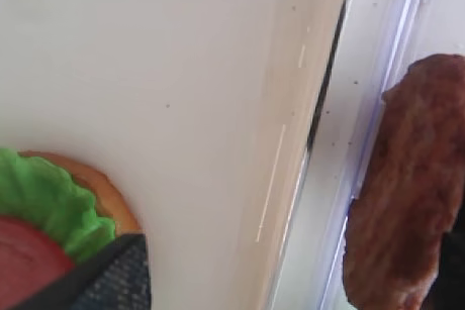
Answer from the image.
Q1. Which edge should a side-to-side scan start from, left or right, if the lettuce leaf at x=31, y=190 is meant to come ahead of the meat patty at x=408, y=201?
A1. Left

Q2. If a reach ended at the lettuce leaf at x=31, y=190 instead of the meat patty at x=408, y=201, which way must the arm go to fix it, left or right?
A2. Right

